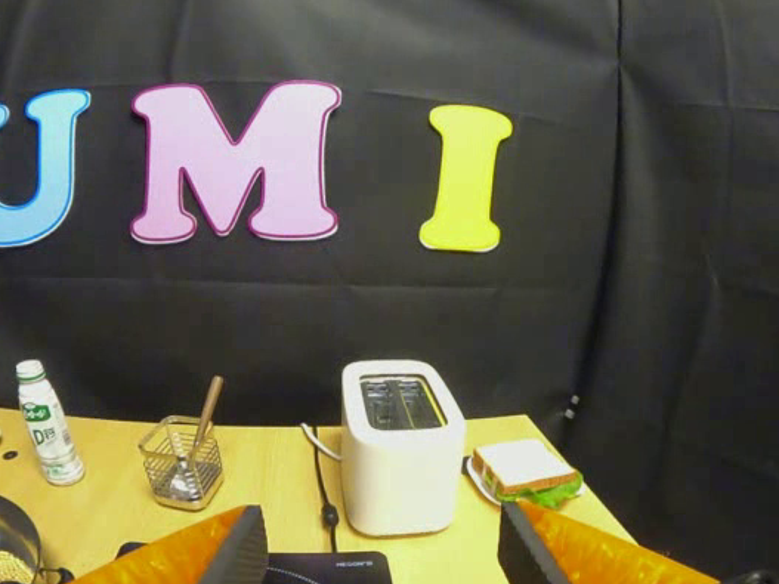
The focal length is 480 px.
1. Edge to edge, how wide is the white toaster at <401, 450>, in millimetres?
Roughly 125 millimetres.
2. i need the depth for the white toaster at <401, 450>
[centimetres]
Depth: 45.7 centimetres.
